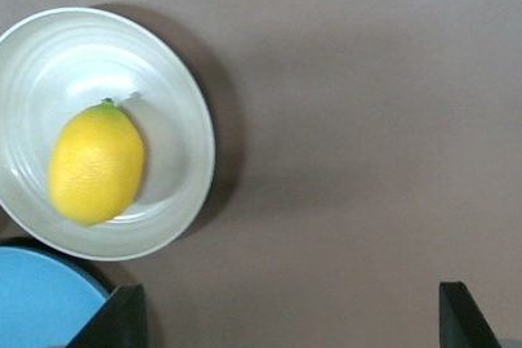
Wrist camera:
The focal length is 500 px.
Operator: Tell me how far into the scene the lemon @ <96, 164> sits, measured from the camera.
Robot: Maybe 34.0cm.
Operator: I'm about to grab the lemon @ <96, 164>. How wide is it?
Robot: 7.6cm or so.
